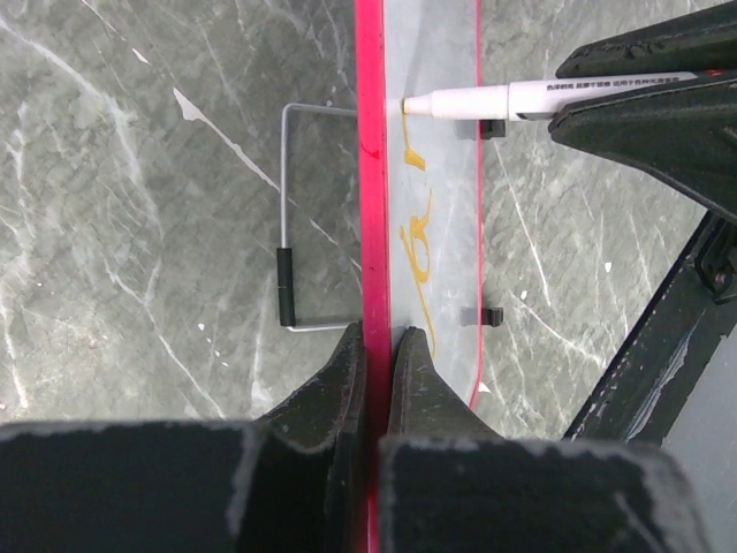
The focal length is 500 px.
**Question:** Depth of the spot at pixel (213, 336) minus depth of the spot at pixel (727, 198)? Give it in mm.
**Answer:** 205 mm

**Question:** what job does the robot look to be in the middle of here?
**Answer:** Writing on a clear-faced board

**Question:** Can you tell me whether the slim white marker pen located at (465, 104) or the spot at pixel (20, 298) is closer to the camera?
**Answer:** the slim white marker pen located at (465, 104)

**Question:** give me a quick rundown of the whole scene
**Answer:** Two black grippers are in view over a grey marbled surface with white veins. The one at the bottom holds a pink-edged panel upright, while the one on the right holds a white pen against the panel's pale face. There are yellowish-orange marks on that face, and a bent metal wire piece sticks out on the other side.

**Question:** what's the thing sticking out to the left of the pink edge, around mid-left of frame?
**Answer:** It's a thin metal wire loop, bent into a rectangular shape, with a black sleeve on part of it.

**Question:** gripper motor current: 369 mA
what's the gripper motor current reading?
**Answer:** 369 mA

